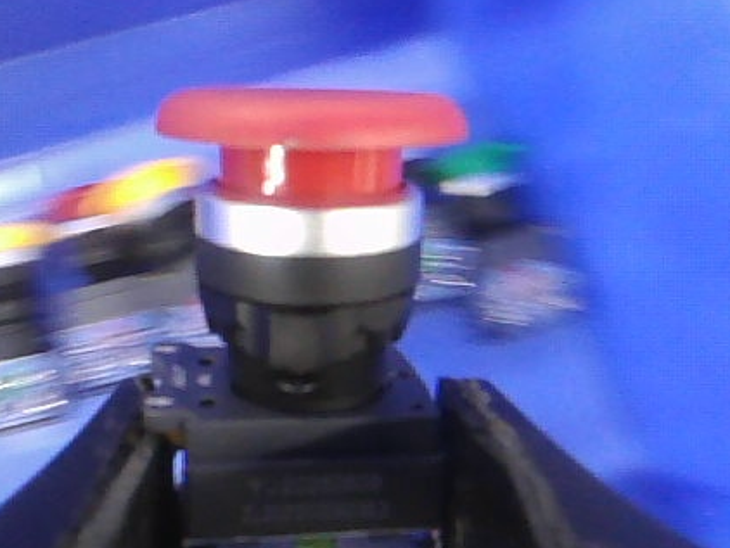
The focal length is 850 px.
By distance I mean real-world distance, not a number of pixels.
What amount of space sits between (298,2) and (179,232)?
0.142 metres

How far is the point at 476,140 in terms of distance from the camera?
0.368 m

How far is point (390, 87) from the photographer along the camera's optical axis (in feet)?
1.228

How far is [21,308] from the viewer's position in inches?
11.61

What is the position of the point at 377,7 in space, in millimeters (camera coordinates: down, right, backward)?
(-120, 6, -384)

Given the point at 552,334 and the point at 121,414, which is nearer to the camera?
the point at 121,414

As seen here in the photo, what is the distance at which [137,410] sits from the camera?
0.101 metres

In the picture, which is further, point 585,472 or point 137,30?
point 137,30

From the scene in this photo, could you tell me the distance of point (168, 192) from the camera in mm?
293

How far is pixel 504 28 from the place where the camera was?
1.107ft

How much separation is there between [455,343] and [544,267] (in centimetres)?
4.5

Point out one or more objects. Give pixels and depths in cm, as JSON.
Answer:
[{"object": "red button", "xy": [312, 147], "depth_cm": 9.3}]

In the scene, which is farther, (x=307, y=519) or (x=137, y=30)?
(x=137, y=30)

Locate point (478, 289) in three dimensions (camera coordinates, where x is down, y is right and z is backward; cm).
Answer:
(0.6, 4.2, -32.5)

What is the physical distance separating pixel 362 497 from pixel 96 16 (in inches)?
11.40

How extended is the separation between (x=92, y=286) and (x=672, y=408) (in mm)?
212

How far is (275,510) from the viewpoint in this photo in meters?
0.100

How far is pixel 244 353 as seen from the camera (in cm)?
10.2
